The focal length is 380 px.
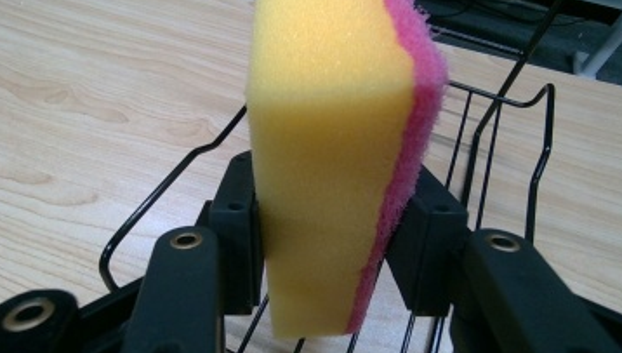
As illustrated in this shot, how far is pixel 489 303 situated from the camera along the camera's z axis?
62 mm

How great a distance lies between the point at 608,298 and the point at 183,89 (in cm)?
27.6

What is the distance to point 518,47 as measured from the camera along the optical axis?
4.751 feet

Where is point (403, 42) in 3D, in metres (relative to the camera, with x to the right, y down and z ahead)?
(0.012, -0.018, 0.050)

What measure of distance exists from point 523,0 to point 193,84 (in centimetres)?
175.0

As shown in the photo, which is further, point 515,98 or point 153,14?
point 153,14

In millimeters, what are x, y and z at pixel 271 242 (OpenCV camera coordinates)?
(-8, 14, 79)

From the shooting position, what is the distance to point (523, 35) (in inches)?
59.33

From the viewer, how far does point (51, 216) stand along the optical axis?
0.642 feet

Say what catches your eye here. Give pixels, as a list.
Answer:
- wire rack (497,134)

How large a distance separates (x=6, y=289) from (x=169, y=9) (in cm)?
25.6

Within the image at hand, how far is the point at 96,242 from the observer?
0.189 meters

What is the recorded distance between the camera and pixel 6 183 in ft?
0.675

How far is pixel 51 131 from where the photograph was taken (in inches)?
9.12

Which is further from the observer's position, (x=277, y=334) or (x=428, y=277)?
(x=277, y=334)

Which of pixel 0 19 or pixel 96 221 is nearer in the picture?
pixel 96 221

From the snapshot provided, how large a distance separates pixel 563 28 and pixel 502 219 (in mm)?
1727

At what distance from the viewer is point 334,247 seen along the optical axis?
0.078 metres
